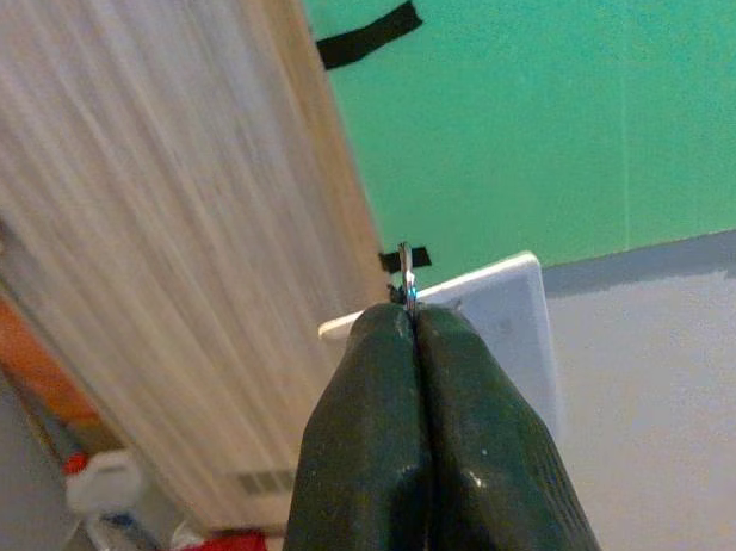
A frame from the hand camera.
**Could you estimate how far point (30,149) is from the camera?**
57.8 centimeters.

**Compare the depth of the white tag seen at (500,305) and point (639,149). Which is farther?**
Point (639,149).

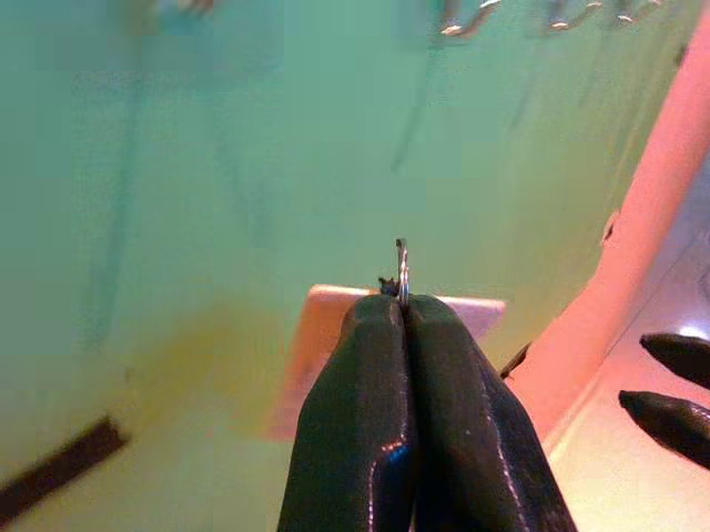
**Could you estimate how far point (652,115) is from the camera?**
46.9 centimeters.

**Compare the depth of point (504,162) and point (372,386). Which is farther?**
Point (504,162).

